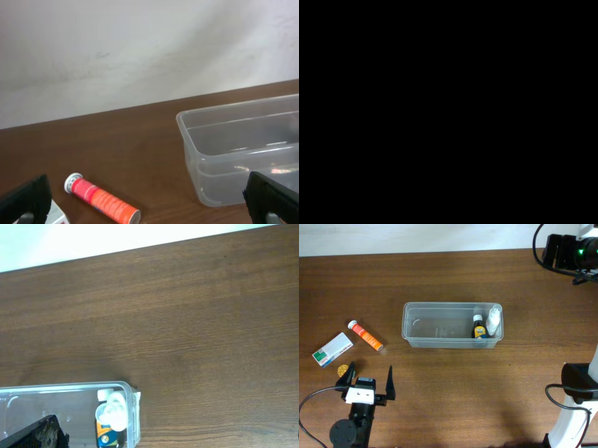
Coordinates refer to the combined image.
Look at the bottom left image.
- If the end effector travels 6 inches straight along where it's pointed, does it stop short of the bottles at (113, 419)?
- Yes
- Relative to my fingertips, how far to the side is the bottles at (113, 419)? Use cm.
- My estimate is 9.2 centimetres left.
